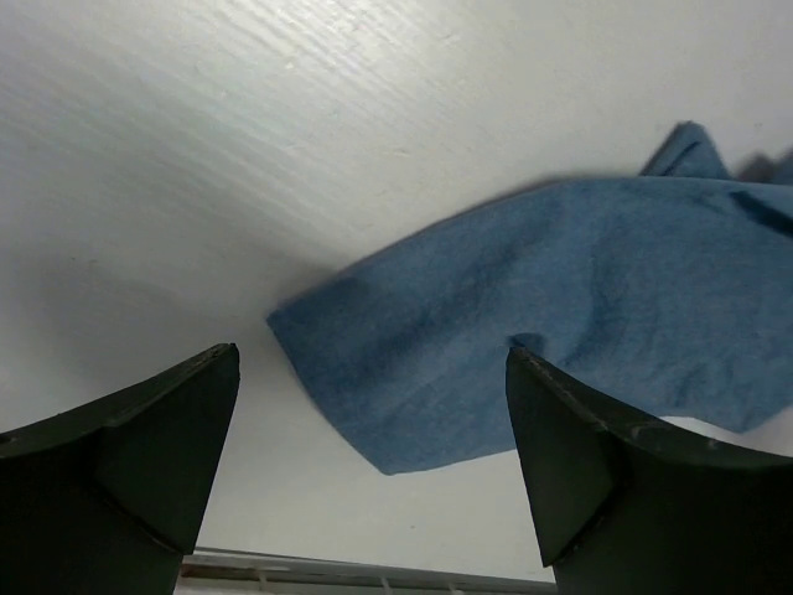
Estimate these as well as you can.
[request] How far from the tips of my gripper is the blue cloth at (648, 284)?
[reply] 18.7 centimetres from the fingertips.
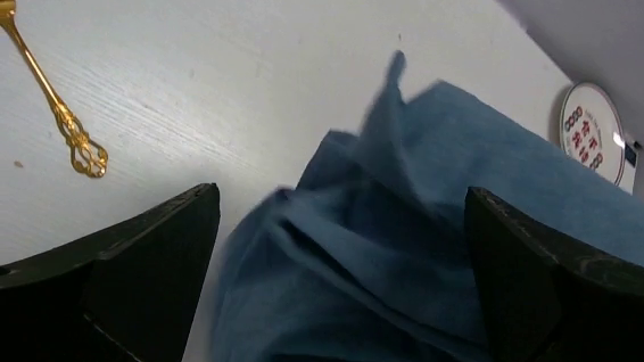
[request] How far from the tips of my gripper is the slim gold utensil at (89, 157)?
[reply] 29.9 centimetres from the fingertips.
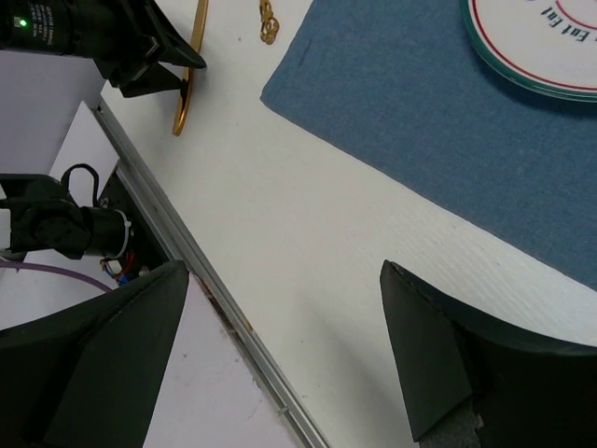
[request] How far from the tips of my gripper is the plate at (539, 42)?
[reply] 23.7 centimetres from the fingertips.
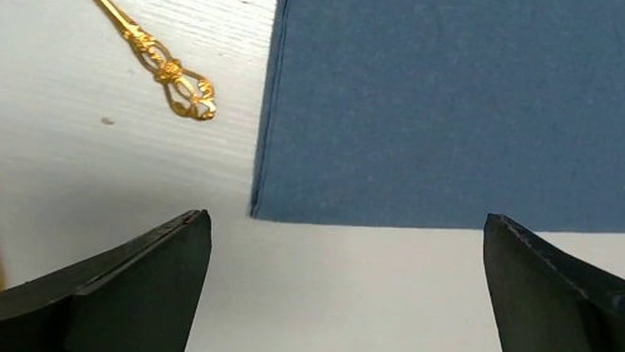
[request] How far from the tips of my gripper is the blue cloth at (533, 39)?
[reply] 27.6 centimetres from the fingertips.
